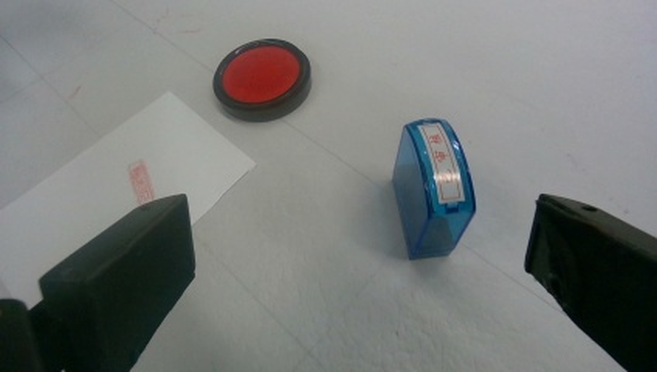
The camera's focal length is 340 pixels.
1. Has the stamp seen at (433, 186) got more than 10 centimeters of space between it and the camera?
Yes
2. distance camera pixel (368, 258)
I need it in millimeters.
178 millimeters or so.
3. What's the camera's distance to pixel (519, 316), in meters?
Roughly 0.158 meters.
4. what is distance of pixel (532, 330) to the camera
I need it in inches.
About 6.1 inches from the camera.
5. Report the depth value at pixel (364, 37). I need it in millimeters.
The camera is 263 millimeters from pixel (364, 37).
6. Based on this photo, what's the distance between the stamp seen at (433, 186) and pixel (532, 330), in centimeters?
Best guess: 8.8 centimeters.
